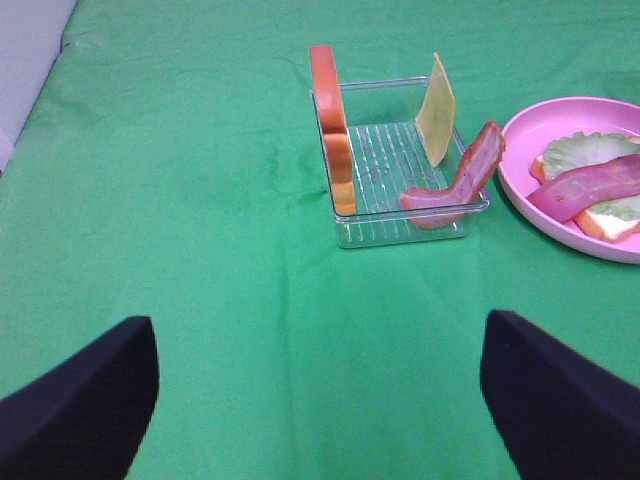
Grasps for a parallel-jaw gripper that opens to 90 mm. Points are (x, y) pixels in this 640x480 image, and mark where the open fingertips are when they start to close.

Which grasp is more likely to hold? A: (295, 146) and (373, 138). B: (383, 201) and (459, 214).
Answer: A

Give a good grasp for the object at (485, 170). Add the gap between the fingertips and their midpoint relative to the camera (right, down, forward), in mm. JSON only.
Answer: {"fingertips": [[398, 143], [504, 156]], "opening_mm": 90, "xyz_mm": [116, -59, 431]}

